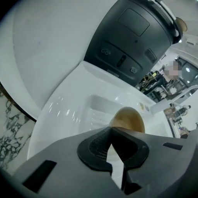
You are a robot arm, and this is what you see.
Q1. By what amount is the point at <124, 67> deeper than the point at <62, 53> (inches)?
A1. 10.2 in

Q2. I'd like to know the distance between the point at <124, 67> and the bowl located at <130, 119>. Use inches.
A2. 13.7 in

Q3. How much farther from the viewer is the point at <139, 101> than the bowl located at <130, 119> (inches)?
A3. 4.2 in

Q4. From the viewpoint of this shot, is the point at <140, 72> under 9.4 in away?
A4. Nope

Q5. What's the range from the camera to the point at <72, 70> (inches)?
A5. 6.3 in

